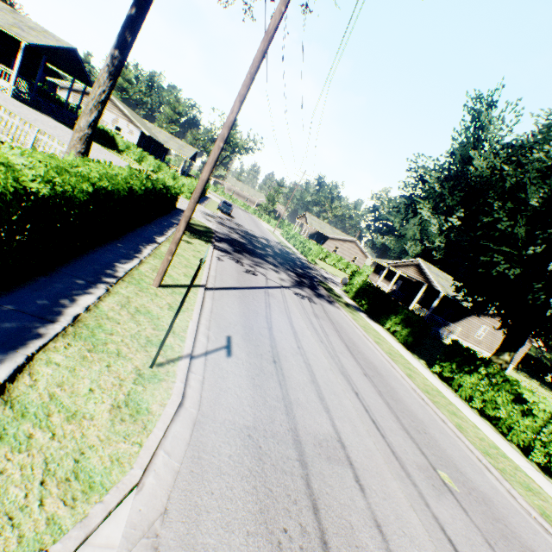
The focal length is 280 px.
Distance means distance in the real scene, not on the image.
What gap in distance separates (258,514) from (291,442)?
4.98ft

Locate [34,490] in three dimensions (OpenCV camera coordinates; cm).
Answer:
(-223, 198, 255)

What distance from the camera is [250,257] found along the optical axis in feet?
61.1

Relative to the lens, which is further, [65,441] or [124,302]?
[124,302]

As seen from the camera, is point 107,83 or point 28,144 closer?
point 107,83

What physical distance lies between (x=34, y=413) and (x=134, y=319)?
8.66 ft

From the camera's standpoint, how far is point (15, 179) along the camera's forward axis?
13.9 feet

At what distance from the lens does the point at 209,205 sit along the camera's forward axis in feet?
120

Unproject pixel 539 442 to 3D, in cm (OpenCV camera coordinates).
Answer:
(934, 591, 978)

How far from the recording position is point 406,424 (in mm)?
7699

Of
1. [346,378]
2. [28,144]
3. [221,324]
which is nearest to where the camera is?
[221,324]

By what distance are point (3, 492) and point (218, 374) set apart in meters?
3.41

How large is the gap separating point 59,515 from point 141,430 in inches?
44.7

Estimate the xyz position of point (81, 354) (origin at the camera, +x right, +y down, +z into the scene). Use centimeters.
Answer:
(-297, 119, 422)

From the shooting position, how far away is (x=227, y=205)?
3650 cm

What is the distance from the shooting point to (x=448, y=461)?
22.9ft

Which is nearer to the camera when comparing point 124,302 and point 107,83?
point 124,302

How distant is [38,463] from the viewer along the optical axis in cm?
274

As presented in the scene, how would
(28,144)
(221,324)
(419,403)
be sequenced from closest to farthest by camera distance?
(221,324) → (419,403) → (28,144)

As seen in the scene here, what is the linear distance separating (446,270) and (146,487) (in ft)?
209

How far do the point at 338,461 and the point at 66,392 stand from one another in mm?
4515

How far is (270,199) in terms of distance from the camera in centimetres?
7150

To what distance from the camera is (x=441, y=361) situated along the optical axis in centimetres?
1466
